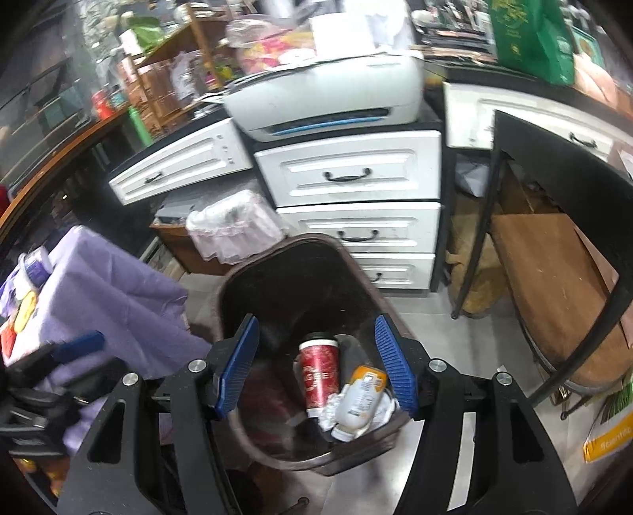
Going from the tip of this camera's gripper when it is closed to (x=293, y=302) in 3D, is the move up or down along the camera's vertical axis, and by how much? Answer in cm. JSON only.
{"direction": "down", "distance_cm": 4.7}

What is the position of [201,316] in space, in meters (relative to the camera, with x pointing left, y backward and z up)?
(0.550, -1.039, -0.287)

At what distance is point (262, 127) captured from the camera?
467mm

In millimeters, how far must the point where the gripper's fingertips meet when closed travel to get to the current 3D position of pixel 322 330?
416

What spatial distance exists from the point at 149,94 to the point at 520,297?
1341 millimetres

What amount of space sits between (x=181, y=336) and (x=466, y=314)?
0.86m

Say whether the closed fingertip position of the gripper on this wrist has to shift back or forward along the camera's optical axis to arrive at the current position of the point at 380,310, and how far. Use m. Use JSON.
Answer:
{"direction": "forward", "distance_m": 0.132}

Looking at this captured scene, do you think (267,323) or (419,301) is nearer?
(267,323)

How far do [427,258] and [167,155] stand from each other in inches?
32.82

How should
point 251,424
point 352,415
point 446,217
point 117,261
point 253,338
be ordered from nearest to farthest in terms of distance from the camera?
point 253,338 → point 251,424 → point 352,415 → point 117,261 → point 446,217

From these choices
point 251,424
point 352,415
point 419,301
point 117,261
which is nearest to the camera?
point 251,424

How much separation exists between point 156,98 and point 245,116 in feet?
2.21

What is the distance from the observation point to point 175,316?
1.747 feet

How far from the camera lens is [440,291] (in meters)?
0.80

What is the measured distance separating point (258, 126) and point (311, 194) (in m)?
0.22

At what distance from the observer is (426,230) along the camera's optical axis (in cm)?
57.9

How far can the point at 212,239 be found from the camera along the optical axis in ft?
2.51

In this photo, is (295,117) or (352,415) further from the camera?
(295,117)

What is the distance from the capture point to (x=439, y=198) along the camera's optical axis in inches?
20.28

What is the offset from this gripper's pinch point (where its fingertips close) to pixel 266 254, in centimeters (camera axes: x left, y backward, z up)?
(8.0, -24.0, 4.0)

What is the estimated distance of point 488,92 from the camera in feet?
0.98

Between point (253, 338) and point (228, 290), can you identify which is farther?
point (228, 290)

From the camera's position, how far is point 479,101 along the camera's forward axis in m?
0.32

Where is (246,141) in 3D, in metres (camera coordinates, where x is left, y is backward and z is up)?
(0.174, -0.531, 0.281)

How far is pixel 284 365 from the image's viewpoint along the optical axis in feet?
1.55

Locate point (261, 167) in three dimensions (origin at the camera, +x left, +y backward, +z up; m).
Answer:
(0.140, -0.572, 0.222)

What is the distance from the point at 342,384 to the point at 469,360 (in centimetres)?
45.6
